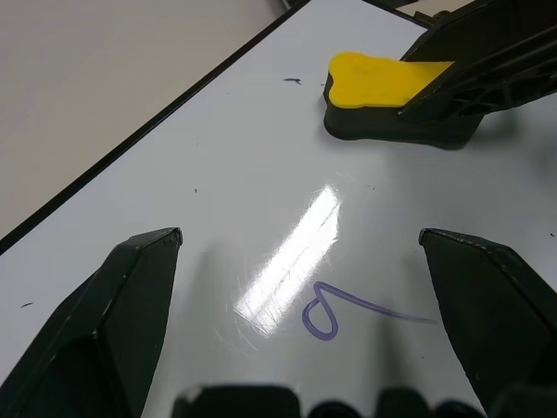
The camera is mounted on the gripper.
### How far does point 197,181 sit from point 482,1, in inches? A rough figure will do. Return JSON.
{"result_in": 5}

### As seen in the photo, which lies farther from the camera: point 153,122 or point 38,243? Return JSON.
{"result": "point 153,122"}

### Looking at this photo, what's the depth of point 197,181, in inches? A rough figure will do. Return JSON.
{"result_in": 6}

### What distance is point 482,1 from the camera at, in inches? A rough figure will do. Return JSON.
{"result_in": 5}

### In this picture, how far from the camera is point 235,364, in inches? A rough figure will do. Return JSON.
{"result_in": 4}

